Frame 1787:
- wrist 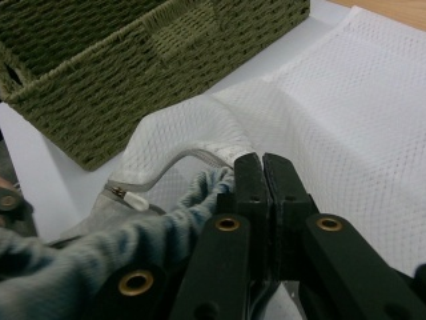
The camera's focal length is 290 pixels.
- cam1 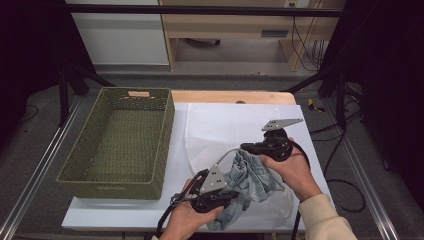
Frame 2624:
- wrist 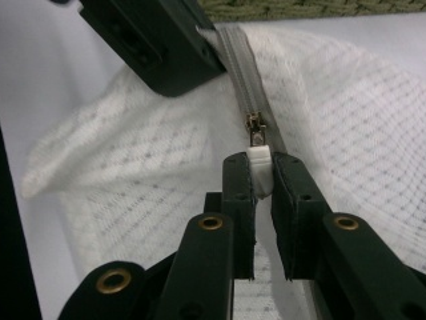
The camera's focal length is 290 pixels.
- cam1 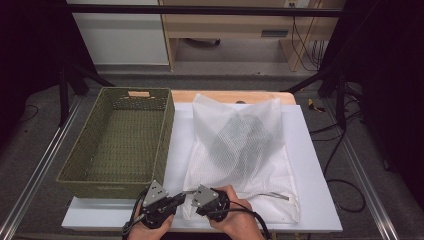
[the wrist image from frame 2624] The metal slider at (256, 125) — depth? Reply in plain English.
Roughly 9 centimeters from the viewpoint.
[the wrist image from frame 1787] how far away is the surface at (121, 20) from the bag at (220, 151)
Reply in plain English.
About 45 centimeters apart.
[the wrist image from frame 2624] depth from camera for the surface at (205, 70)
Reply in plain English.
I'd say 9 centimeters.
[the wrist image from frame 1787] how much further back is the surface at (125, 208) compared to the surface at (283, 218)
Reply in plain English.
The gap is 12 centimeters.
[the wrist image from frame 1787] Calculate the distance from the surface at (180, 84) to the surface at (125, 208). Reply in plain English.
It comes to 20 centimeters.
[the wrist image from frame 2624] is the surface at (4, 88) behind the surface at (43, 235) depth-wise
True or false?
true
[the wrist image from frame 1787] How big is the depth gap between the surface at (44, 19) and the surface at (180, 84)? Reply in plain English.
It's 10 centimeters farther away.
